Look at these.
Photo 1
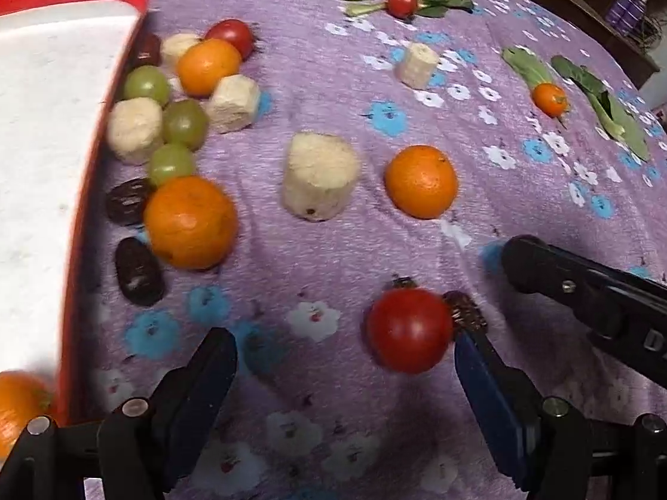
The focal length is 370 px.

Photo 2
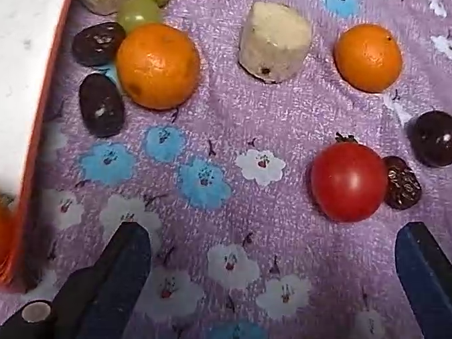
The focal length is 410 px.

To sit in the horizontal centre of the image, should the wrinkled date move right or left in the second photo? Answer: left
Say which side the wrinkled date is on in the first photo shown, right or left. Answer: left
